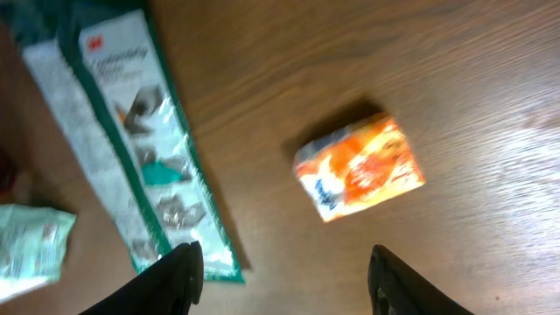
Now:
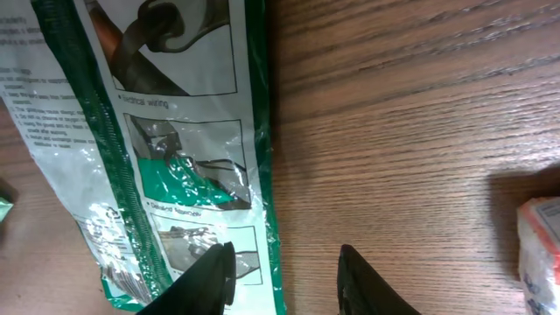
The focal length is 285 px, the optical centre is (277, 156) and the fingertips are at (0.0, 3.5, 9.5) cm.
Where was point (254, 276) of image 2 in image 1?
[204, 219]
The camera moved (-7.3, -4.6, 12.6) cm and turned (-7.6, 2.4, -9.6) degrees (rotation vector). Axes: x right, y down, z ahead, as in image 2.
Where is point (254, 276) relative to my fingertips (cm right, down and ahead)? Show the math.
In image 1: (204, 219)
Lens distortion: small
Without the rotation = (204, 219) rotated by (7.6, -2.4, 9.6) degrees = (186, 167)
Shift in y = 167 - 276 = -109 px
Pixels from centre = 167 - 156 = 11 px
Depth = (focal length * move down - pixels from centre * move ahead) / shift = (285 * (-4.6) - 11 * 12.6) / (-109) = (-1311 - 138.6) / (-109) = -1449.6 / (-109) = 13.3 cm
Right of the camera = (x - centre x) * depth / focal length = (254 - 277) * 13.3 / 285 = -1.1 cm
Down from the camera = (y - centre y) * depth / focal length = (276 - 156) * 13.3 / 285 = 5.6 cm
From the fingertips = (right, down, depth) - fingertips = (-1.1, 5.6, 13.3) - (0.0, 3.5, 9.5) = (-1.1, 2.1, 3.8) cm
Would the fingertips close on that exact spot? no
